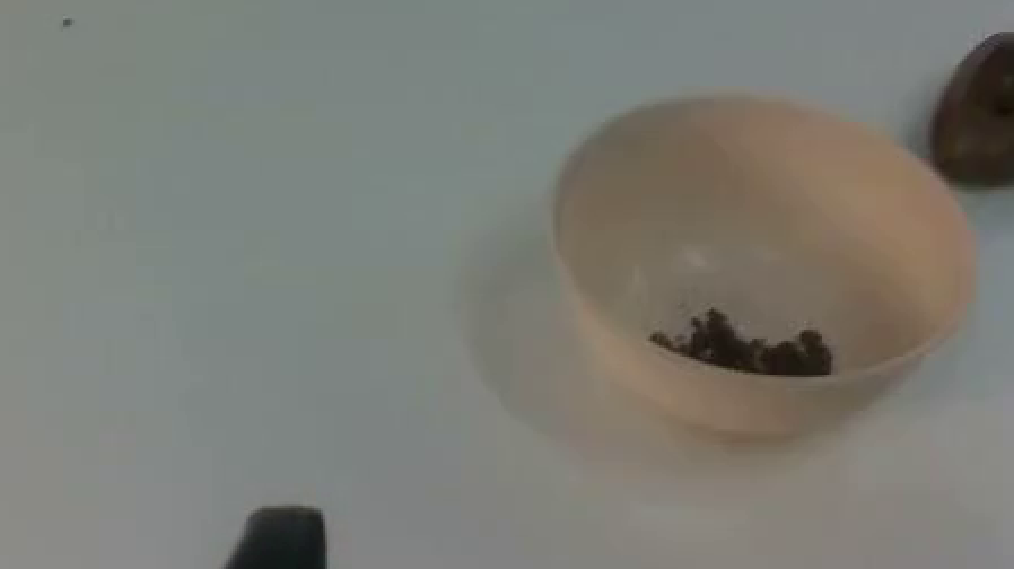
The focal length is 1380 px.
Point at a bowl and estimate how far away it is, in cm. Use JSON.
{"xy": [759, 206], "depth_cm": 55.6}
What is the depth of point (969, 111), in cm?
61.3
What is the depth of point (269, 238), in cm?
58.8
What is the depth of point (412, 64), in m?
0.673
